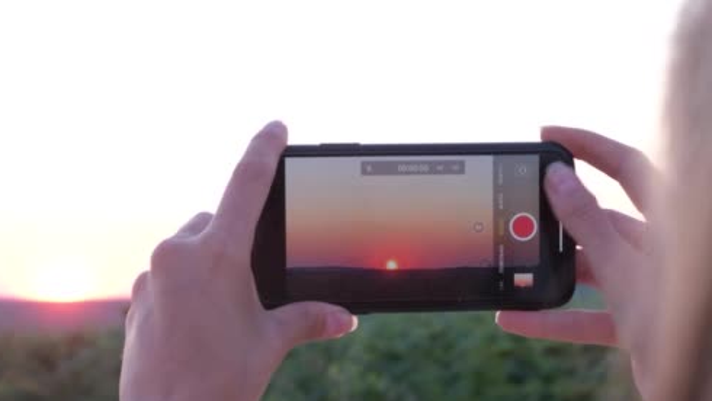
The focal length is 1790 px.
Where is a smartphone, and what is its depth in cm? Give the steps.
Pixel: (414, 227)
Edges: (257, 230), (563, 230)
Size in the image = 563 − 257 = 306 px
True size ≈ 14.0 cm
Distance = focal length × true size ÷ size in the image = 1790 × 14.0 ÷ 306 = 81.9 cm
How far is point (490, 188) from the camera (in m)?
0.829
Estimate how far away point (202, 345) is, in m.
0.696
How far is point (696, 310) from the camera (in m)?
0.473
